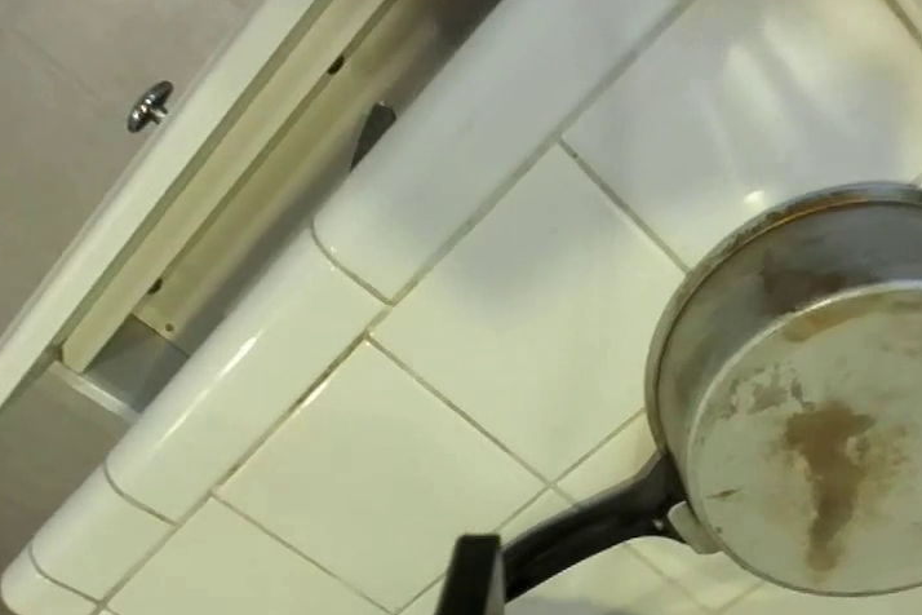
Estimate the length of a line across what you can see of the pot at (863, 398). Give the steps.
Actual size ≈ 14.8 cm
Edges: (785, 205), (788, 587)
Size in pixels = √((788 − 785)² + (587 − 205)²) = 382 px
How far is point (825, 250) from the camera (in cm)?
32.6
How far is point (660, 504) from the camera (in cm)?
38.6
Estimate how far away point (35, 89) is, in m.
1.264
